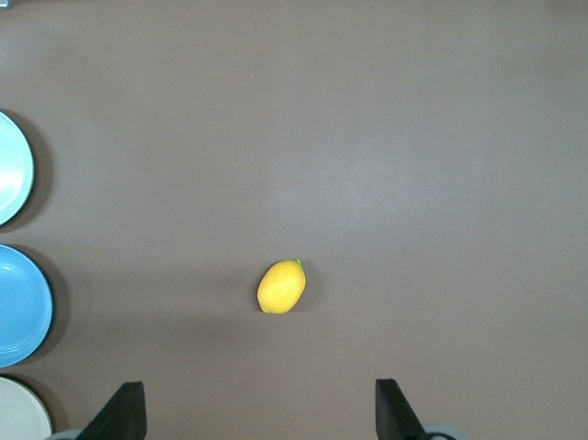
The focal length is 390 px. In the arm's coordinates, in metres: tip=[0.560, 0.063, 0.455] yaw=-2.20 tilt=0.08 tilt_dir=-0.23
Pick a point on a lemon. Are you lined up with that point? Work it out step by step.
Lemon: at (281, 287)
Spot straight below the gripper: (286, 273)
Gap right in the image ≈ -0.008 m
Gap up in the image ≈ -0.019 m
Image right, in the arm's axes = (cos(yaw), sin(yaw)) = (cos(-2.20), sin(-2.20)) = (-0.589, -0.808)
Image up, in the arm's axes = (-sin(yaw), cos(yaw)) = (0.808, -0.589)
Move = gap right × image right + gap up × image up = -0.008 × (-0.589, -0.808) + (-0.019) × (0.808, -0.589) = (-0.011, 0.018) m
Target = tip + move = (0.560, 0.063) + (-0.011, 0.018) = (0.549, 0.081) m
Length of the move = √((-0.011)² + 0.018²) = 0.021 m
Lined up (within 0.02 m)? 0.021 ≥ 0.02, so no
